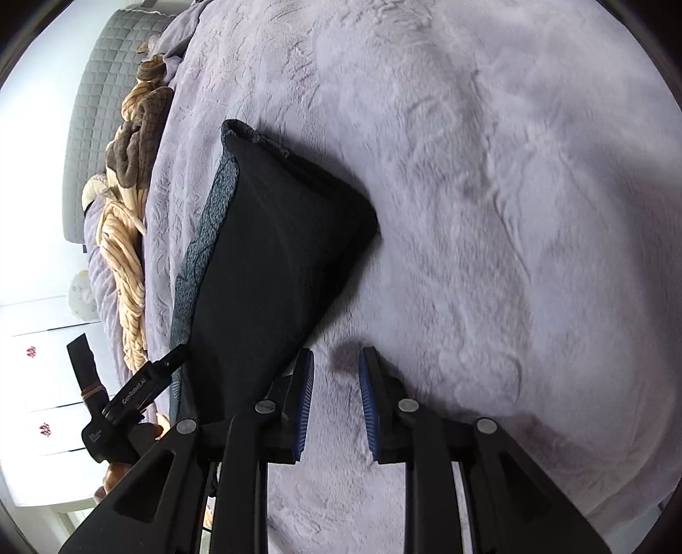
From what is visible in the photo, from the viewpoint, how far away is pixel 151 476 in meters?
0.045

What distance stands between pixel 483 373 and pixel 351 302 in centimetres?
6.5

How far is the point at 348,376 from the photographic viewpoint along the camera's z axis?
12.4 centimetres

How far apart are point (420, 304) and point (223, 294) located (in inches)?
5.67

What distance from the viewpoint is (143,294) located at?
0.527m

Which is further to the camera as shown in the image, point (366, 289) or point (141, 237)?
point (141, 237)

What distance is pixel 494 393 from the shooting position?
0.253 feet

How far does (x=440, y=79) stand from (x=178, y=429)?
0.154 m

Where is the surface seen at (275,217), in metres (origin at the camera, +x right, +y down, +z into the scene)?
(-0.032, -0.038, 0.133)

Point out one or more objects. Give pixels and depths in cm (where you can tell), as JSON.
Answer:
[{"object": "black pants", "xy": [273, 264], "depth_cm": 14.2}, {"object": "headboard", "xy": [98, 98]}]

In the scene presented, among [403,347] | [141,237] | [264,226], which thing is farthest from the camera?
[141,237]

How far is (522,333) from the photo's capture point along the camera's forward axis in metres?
0.070

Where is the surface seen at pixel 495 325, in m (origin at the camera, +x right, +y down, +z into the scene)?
(0.054, 0.012, 0.076)

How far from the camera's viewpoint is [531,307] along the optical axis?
0.220 feet

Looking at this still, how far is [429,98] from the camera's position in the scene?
0.248ft

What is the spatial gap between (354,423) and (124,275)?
663 mm

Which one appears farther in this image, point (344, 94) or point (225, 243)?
point (225, 243)

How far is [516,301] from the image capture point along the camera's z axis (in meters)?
0.070
